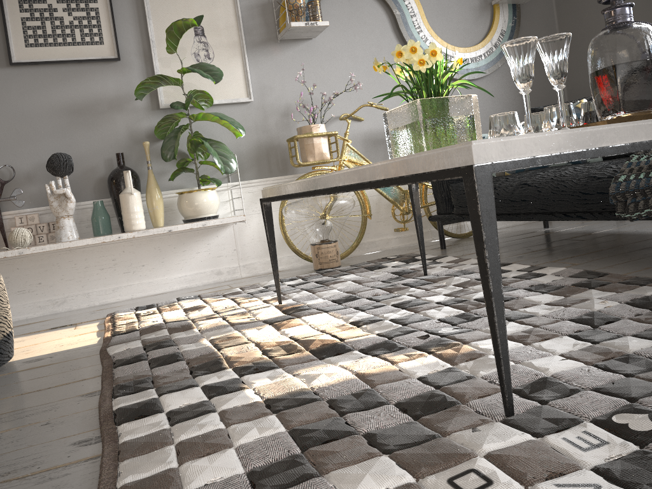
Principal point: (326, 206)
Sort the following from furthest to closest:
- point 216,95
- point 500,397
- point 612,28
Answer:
point 216,95
point 612,28
point 500,397

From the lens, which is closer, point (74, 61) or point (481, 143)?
point (481, 143)

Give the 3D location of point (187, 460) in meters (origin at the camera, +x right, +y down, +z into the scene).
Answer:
(-0.24, 0.45, 0.99)

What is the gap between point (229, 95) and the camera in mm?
3535

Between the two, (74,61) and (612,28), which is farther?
(74,61)

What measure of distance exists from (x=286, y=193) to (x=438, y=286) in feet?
2.42

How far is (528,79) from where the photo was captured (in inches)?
50.0

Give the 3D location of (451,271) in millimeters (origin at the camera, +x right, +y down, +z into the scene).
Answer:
(563, 295, 2536)

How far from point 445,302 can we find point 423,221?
2.12 m

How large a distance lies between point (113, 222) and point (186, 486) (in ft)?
8.59

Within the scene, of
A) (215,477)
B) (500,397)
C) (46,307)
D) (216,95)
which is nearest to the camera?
(215,477)

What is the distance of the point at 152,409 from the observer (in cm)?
127

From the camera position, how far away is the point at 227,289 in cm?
312

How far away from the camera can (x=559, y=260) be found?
8.35 feet

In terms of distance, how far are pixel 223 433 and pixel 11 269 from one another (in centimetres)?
253

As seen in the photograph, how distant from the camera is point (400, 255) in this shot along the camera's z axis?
3.34m

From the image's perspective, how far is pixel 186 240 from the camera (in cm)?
343

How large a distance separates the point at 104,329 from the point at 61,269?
3.03ft

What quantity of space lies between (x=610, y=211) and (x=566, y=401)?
147cm

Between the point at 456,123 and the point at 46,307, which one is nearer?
the point at 456,123

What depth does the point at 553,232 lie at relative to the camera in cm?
355

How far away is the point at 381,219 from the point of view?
391cm

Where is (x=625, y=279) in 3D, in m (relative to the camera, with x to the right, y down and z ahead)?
(1.02, 0.25, 1.92)
